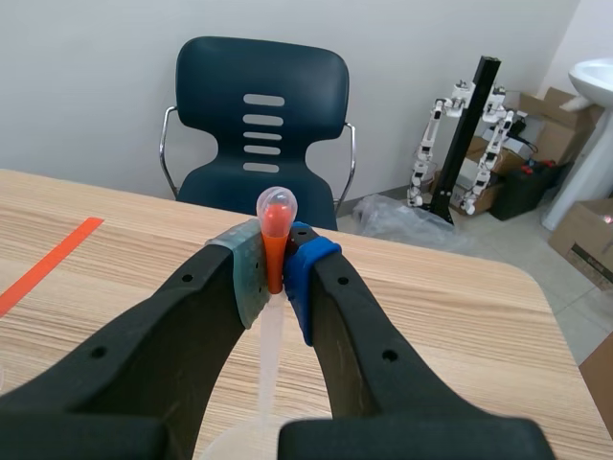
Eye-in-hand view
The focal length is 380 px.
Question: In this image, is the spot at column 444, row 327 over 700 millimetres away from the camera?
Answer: no

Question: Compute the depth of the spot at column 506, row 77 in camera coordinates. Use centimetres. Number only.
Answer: 170.5

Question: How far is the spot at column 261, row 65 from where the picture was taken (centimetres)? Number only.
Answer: 93.9

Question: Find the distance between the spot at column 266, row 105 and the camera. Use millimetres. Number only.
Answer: 1006

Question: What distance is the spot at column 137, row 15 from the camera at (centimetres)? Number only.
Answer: 92.2

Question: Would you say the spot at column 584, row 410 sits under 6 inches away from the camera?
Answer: no

